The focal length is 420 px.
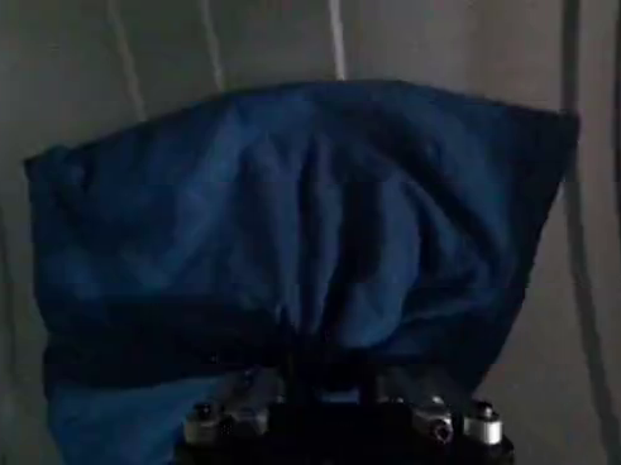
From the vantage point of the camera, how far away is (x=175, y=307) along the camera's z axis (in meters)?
0.173

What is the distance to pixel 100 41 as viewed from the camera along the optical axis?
16.7cm

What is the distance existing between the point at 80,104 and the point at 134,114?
23 millimetres

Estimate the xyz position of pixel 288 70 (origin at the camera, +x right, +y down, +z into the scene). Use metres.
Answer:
(-0.009, -0.064, 0.165)

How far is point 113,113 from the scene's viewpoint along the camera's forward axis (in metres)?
0.174

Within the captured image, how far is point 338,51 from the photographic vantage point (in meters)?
0.162

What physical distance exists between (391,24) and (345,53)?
20 millimetres

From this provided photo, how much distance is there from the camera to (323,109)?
0.549 ft

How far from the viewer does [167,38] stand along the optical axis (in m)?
0.165

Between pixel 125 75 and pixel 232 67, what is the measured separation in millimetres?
45

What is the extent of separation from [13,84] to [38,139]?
25 millimetres

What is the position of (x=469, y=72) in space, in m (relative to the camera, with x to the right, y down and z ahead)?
(0.061, -0.062, 0.162)

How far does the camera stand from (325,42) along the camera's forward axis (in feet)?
0.531

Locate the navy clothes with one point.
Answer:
(290, 215)

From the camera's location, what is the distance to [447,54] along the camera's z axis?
0.528 feet
